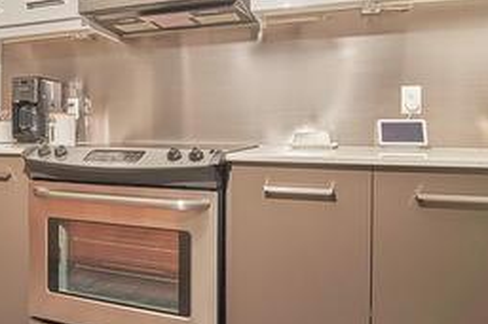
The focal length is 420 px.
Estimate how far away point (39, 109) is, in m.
2.047
